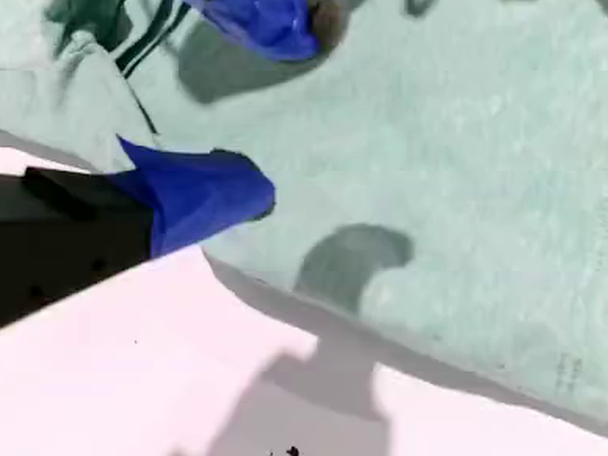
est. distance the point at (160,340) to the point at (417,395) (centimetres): 6.4
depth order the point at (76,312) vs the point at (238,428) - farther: point at (76,312)
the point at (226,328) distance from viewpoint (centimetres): 15.8
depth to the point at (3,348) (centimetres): 18.1
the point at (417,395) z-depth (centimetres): 13.5
